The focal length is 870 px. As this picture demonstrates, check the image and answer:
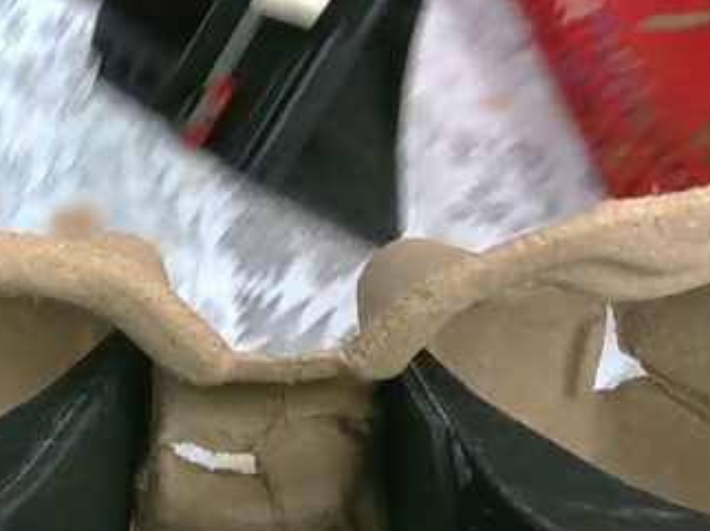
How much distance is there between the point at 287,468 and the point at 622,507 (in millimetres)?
54

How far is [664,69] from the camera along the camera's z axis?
55.0cm

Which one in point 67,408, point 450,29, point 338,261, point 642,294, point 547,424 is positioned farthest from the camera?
point 450,29

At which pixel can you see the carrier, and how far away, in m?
(664, 316), 0.151 m

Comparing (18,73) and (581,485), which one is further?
(18,73)

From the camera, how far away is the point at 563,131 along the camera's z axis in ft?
2.286

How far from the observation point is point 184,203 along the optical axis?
612 millimetres

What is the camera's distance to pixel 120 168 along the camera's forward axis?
2.022ft

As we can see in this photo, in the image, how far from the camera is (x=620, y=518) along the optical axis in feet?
0.240

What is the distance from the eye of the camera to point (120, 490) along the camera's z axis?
11.9 centimetres

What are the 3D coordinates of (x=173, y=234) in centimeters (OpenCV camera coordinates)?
(-12.8, -2.2, 60.0)

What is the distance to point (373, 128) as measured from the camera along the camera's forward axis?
0.270 meters

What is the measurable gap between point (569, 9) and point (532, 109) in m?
0.085

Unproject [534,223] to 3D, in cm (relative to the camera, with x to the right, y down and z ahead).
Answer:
(13.1, -3.1, 65.4)

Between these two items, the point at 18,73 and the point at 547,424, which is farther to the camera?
the point at 18,73

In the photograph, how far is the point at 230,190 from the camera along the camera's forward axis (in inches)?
24.54

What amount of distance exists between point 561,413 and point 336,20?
0.125 metres

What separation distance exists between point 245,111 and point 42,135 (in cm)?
42.9
